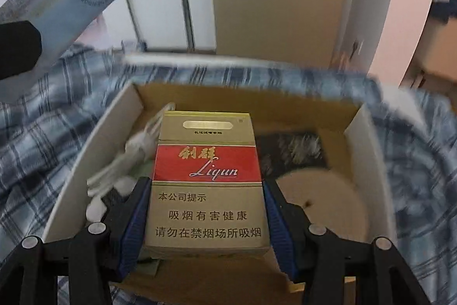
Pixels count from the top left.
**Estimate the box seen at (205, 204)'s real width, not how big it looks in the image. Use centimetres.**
5.4 cm

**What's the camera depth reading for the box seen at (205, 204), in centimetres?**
10.5 cm

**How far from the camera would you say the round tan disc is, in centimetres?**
14.3 cm

